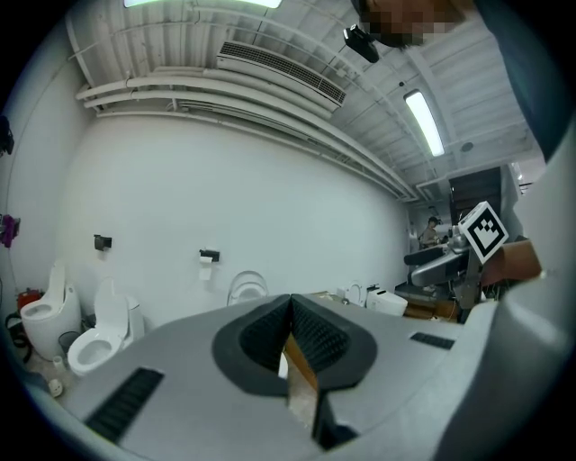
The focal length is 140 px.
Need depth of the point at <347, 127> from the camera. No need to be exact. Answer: About 1.6 m.
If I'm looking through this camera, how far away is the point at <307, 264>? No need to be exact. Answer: About 1.5 m.
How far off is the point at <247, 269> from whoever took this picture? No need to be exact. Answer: About 1.2 m.
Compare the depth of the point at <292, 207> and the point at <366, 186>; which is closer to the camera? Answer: The point at <292, 207>.
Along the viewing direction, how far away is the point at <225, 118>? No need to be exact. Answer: About 1.2 m.
